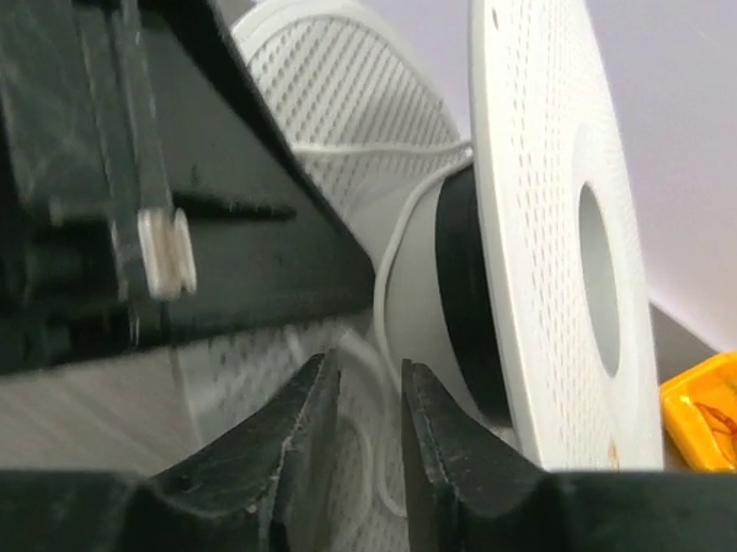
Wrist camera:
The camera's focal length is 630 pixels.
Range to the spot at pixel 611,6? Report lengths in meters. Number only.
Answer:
0.596
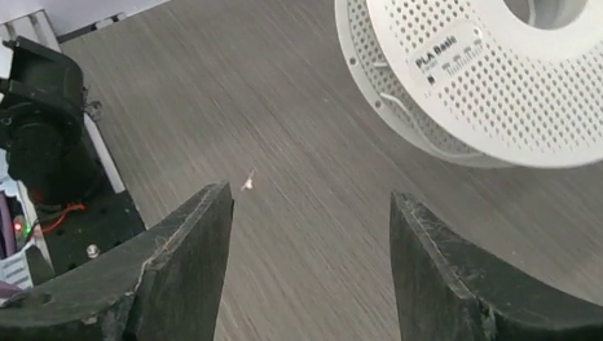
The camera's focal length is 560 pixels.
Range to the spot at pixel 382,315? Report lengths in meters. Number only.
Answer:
0.438
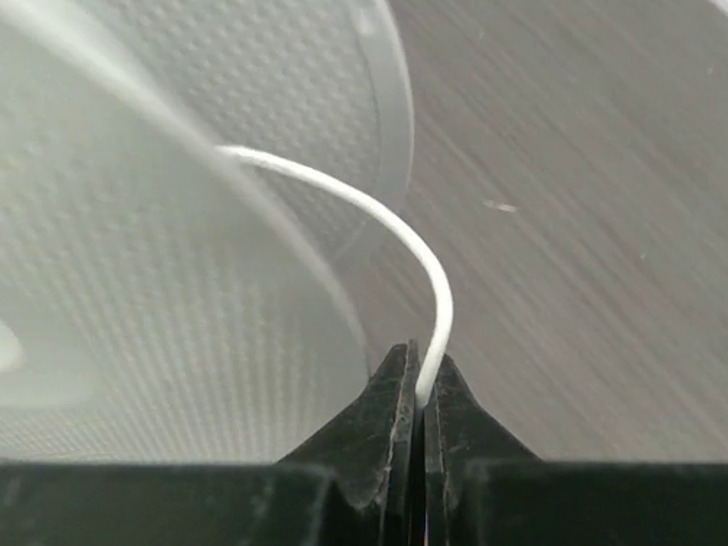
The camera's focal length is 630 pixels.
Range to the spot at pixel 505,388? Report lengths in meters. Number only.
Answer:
0.405
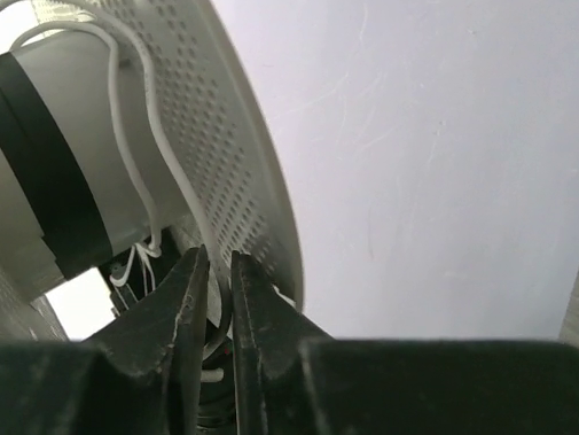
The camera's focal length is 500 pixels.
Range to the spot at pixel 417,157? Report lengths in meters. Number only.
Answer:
0.673
